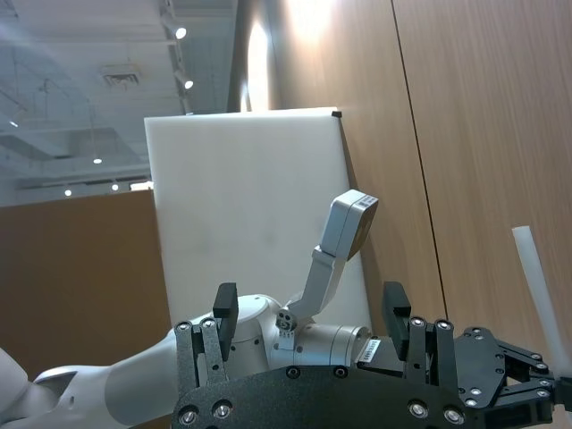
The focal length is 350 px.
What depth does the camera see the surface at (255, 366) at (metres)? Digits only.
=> 0.31
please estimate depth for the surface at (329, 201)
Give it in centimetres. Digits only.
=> 99
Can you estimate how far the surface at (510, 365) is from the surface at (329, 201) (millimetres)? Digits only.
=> 770
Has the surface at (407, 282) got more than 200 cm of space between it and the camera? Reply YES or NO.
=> NO
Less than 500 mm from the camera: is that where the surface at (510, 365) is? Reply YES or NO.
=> YES
